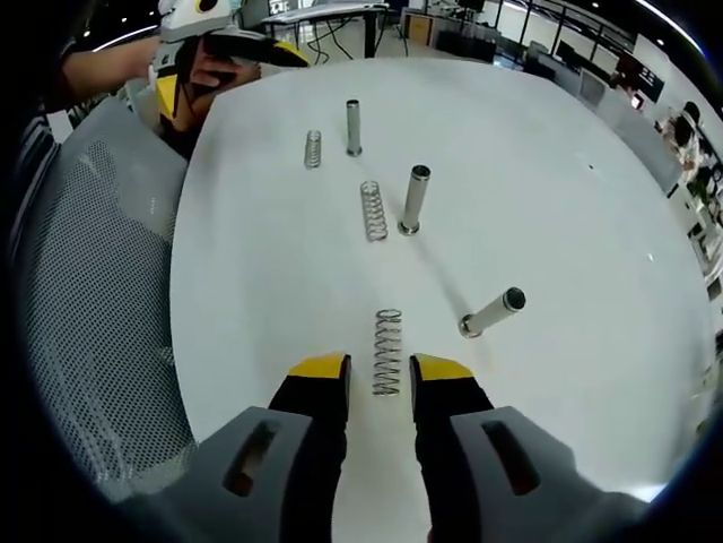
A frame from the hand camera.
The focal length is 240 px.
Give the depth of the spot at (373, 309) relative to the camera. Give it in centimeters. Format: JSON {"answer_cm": 14.5}
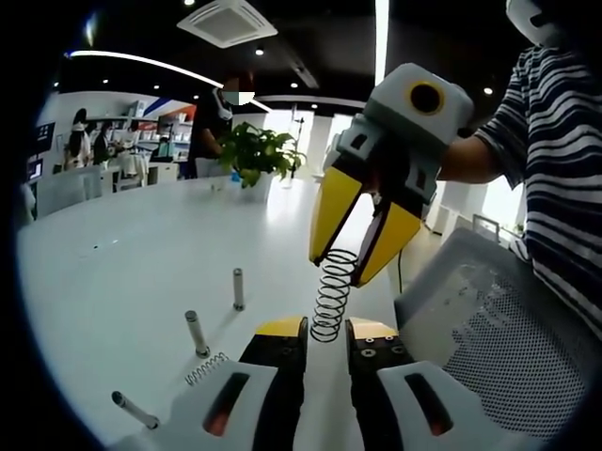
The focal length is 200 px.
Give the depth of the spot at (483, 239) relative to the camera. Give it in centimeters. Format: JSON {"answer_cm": 20.7}
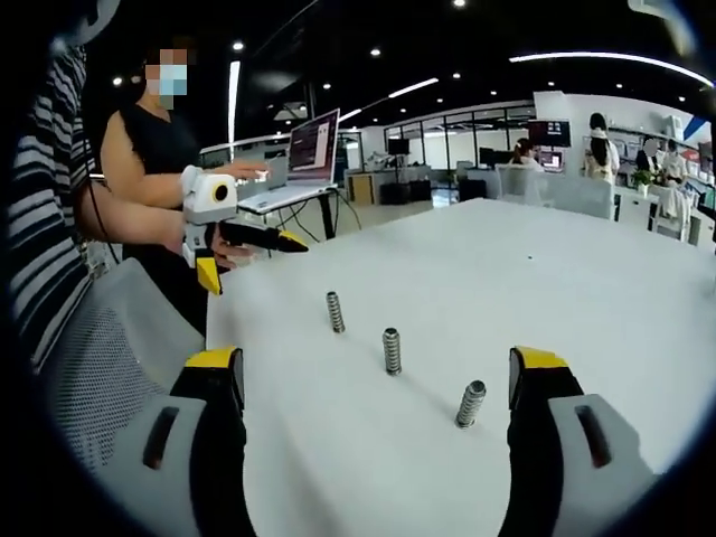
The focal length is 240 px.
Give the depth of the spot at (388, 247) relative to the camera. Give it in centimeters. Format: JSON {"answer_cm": 64.6}
